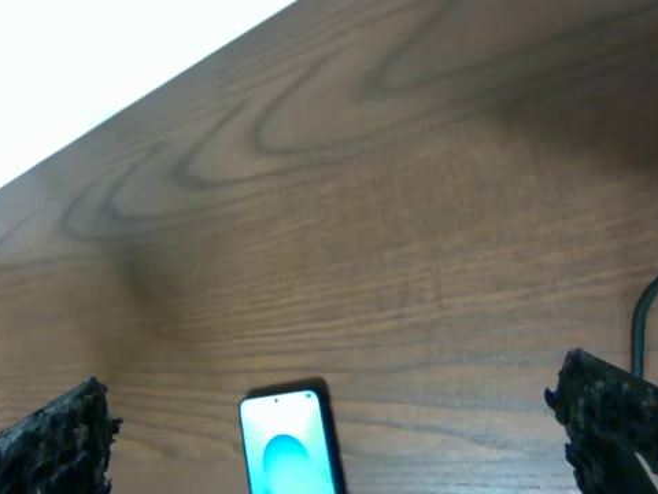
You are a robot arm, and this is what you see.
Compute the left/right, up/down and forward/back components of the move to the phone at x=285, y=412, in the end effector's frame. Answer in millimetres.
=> Move the gripper 22mm to the left, 162mm down and 161mm forward.
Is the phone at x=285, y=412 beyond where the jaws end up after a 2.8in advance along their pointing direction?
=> yes
